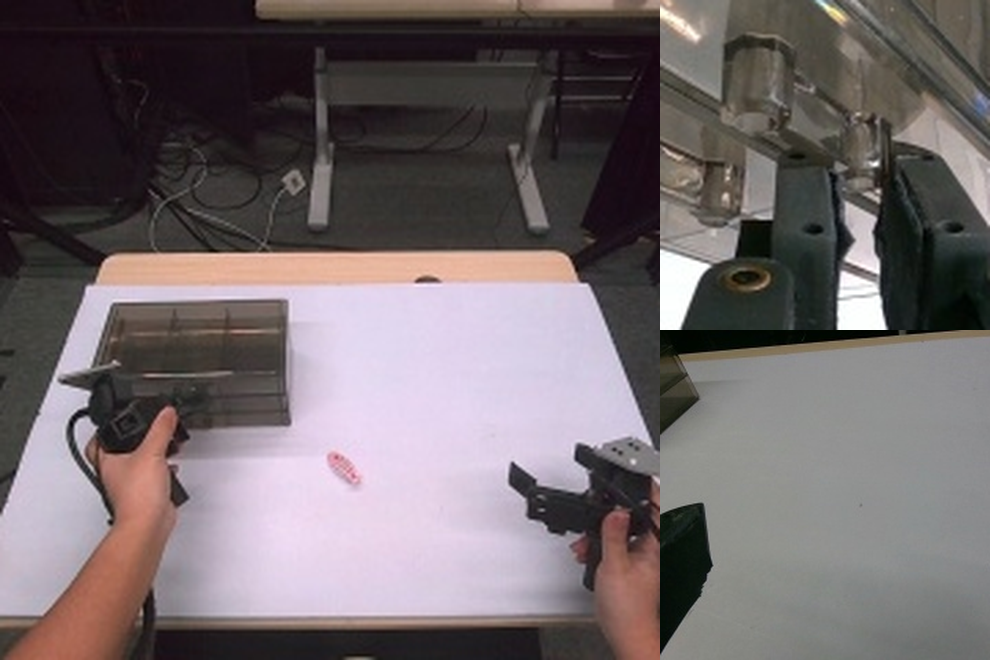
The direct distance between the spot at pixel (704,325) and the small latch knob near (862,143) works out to 40 millimeters.
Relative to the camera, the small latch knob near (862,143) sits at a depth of 92 millimeters.
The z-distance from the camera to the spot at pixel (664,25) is 72 millimeters.
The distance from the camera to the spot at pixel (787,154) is 97 millimeters.
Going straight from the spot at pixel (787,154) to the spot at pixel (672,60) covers 27 millimeters.
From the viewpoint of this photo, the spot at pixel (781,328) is 64 millimeters away.
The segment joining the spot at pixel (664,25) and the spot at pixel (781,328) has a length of 39 millimeters.
